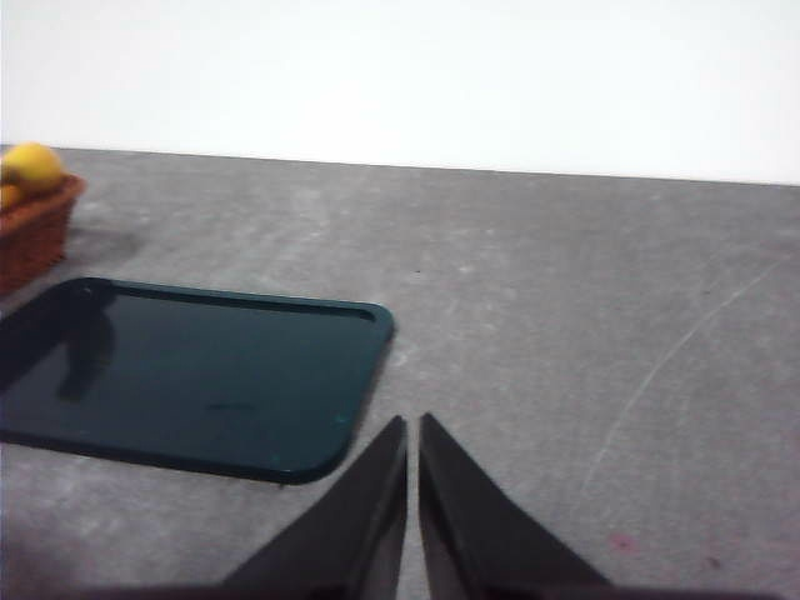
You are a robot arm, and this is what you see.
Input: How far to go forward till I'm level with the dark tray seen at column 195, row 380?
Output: roughly 7.8 inches
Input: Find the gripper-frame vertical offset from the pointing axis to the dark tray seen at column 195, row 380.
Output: down 3.9 inches
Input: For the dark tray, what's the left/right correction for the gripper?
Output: left 5.1 inches
